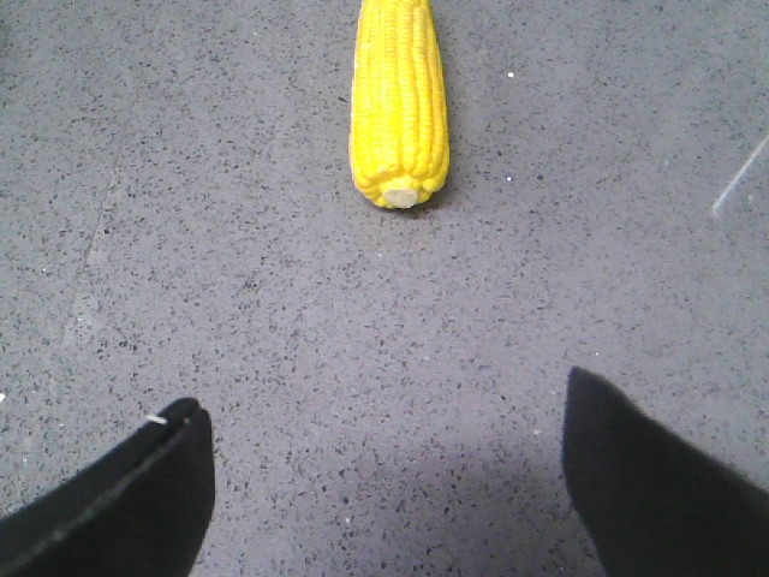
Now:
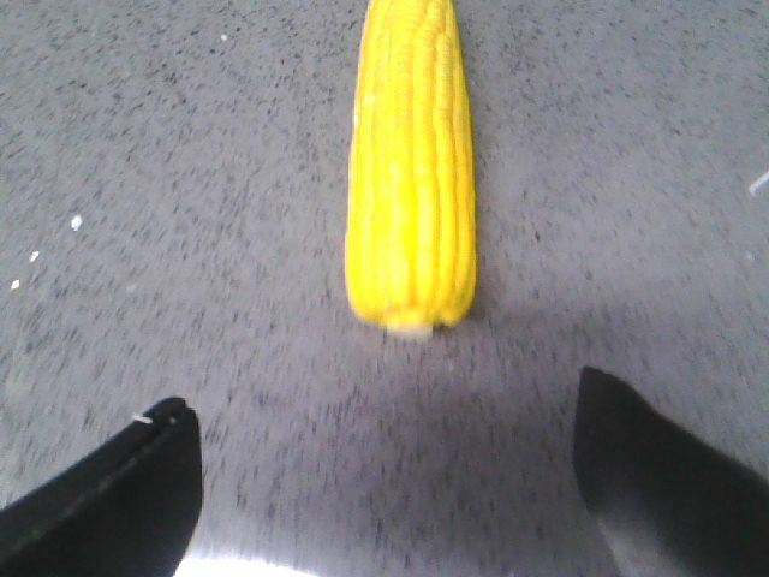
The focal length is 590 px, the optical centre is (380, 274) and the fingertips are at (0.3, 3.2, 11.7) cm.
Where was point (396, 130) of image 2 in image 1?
[385, 60]
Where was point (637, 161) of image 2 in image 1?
[575, 103]
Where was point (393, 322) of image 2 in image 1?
[387, 187]
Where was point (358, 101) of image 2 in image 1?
[357, 53]
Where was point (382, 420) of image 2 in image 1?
[381, 275]
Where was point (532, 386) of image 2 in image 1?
[499, 250]
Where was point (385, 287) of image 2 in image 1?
[379, 155]
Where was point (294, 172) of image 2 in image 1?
[310, 116]
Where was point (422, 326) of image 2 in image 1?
[409, 192]
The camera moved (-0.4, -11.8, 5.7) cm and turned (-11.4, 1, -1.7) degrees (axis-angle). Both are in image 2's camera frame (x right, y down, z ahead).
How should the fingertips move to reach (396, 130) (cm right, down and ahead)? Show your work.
Same point in image 1: (385, 60)
Lens distortion: small
Without the rotation = (385, 60) rotated by (11.4, -1, 1.7) degrees = (384, -85)
Shift in y = -85 - 130 = -215 px
Pixels from centre = -85 - 274 = -359 px
Depth = (focal length * move down - pixels from centre * move ahead) / shift = (590 * (-11.8) - (-359) * 5.7) / (-215) = (-6962 - (-2046.3)) / (-215) = -4915.7 / (-215) = 22.9 cm
Right of the camera = (x - centre x) * depth / focal length = (396 - 380) * 22.9 / 590 = 0.6 cm
Down from the camera = (y - centre y) * depth / focal length = (130 - 274) * 22.9 / 590 = -5.6 cm
From the fingertips = (right, down, depth) - fingertips = (0.6, -5.6, 22.9) - (0.3, 3.2, 11.7) = (0.3, -8.8, 11.2) cm
Between the fingers? no
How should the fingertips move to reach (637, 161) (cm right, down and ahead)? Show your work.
Same point in image 1: (575, 103)
Lens distortion: small
Without the rotation = (575, 103) rotated by (11.4, -1, 1.7) degrees = (586, -26)
Shift in y = -26 - 161 = -187 px
Pixels from centre = -26 - 274 = -300 px
Depth = (focal length * move down - pixels from centre * move ahead) / shift = (590 * (-11.8) - (-300) * 5.7) / (-187) = (-6962 - (-1710)) / (-187) = -5252 / (-187) = 28.1 cm
Right of the camera: about 12.1 cm
Down from the camera: about -5.3 cm
From the fingertips = (right, down, depth) - fingertips = (12.1, -5.3, 28.1) - (0.3, 3.2, 11.7) = (11.8, -8.5, 16.4) cm
Between the fingers? no
